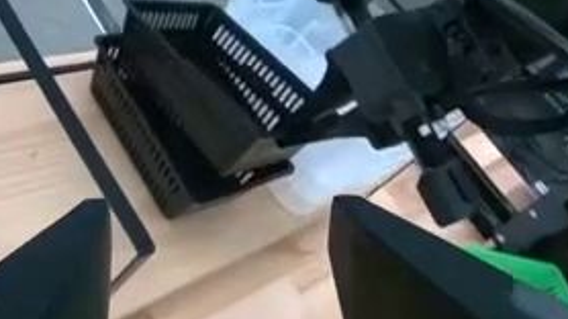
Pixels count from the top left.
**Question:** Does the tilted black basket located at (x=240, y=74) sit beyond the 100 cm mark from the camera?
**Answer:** no

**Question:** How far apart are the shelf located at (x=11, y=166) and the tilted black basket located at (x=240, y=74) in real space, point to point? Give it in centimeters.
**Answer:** Straight line: 20.6 cm.

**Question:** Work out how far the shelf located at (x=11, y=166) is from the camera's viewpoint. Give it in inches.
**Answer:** The camera is 17.3 in from the shelf located at (x=11, y=166).

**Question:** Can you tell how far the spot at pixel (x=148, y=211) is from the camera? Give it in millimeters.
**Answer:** Close to 496 mm.

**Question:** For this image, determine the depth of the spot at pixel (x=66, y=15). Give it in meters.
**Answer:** Roughly 1.874 m from the viewpoint.

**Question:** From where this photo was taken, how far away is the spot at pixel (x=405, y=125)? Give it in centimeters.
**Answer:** 38.5 cm.

